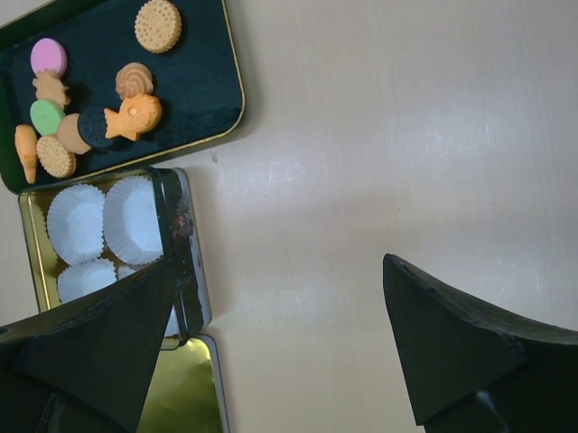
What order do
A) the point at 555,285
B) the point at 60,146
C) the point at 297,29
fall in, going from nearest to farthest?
the point at 555,285, the point at 297,29, the point at 60,146

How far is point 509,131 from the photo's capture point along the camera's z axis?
11.06 inches

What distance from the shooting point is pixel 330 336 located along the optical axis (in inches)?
13.38

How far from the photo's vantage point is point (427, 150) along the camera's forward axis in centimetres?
29.9

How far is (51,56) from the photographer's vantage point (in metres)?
0.38

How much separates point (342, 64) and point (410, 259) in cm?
18.1

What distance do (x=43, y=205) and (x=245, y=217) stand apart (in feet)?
0.73

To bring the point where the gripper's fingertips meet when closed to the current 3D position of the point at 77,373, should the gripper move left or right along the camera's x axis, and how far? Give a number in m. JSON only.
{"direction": "left", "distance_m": 0.044}

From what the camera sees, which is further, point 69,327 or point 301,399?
point 301,399

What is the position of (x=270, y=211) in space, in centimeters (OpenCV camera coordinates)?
(-1.9, -0.7, 34.4)

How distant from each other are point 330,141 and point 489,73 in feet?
0.45

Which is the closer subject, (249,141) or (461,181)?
(461,181)

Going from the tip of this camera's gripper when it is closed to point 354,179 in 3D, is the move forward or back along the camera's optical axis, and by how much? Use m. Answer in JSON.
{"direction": "forward", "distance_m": 0.169}

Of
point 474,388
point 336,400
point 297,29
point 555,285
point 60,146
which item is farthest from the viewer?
point 60,146

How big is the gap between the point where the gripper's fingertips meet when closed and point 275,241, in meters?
0.20

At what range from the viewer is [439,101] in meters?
0.29

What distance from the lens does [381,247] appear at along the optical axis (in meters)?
0.32

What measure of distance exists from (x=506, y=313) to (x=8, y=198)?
53.3 cm

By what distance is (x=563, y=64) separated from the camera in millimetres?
267

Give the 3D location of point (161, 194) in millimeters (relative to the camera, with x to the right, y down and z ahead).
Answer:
(-117, -22, 322)

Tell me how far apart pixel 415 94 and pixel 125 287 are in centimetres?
27.5

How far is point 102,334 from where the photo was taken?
9.1cm

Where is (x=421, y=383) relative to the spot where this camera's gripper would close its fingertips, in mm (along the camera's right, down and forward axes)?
(44, 30, -43)

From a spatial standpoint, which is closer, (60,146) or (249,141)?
(249,141)

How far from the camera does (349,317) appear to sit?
0.33 meters

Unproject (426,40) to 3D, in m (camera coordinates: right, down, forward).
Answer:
(0.112, -0.147, 0.291)

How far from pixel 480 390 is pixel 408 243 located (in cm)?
24.7
